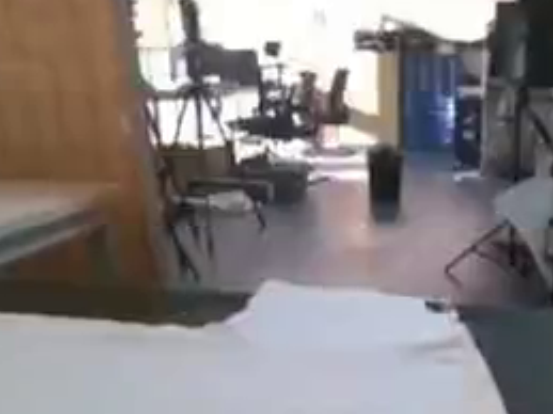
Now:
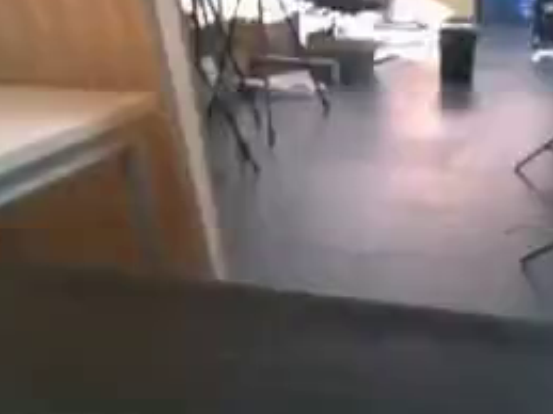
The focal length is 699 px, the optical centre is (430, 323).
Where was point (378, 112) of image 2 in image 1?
[312, 226]
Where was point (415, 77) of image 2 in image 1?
[346, 195]
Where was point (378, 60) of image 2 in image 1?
[311, 181]
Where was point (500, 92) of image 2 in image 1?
[426, 207]
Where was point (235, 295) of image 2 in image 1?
[227, 297]
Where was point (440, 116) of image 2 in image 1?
[371, 228]
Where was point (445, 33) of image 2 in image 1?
[372, 155]
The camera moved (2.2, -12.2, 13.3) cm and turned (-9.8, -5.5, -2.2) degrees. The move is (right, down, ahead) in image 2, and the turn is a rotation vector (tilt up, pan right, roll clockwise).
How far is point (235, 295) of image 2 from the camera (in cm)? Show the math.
Match in image 1: (227, 297)
Lens distortion: small
Without the rotation = (227, 297) rotated by (9.8, 5.5, 2.2) degrees = (298, 171)
Disparity in y = 171 - 295 = -124 px
Pixels from centre = 171 - 323 = -152 px
Depth = (focal length × move down - pixels from centre × move ahead) / disparity = (699 × (-12.2) - (-152) × 13.3) / (-124) = (-8527.8 - (-2021.6)) / (-124) = -6506.2 / (-124) = 52.5 cm
